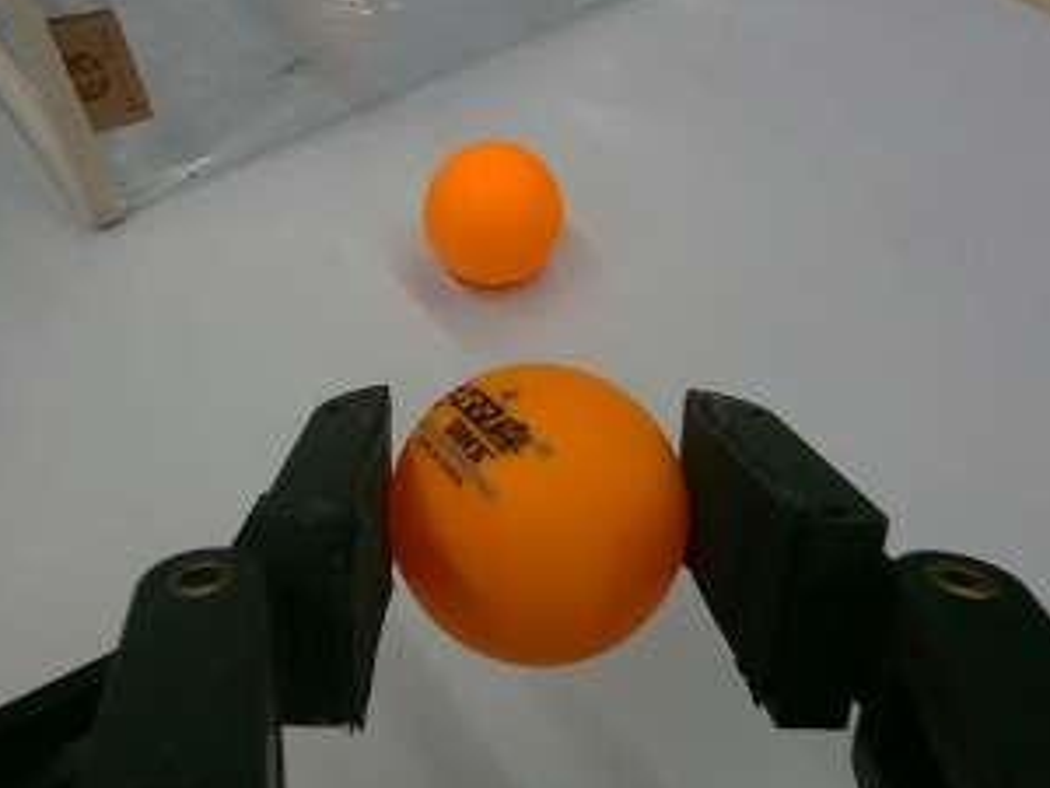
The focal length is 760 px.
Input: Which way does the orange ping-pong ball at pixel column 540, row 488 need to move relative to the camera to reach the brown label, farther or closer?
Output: Farther
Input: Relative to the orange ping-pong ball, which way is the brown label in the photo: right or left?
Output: Left
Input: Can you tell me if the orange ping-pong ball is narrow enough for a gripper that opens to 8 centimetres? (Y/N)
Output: Y
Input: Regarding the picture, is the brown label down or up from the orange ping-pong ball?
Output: Up
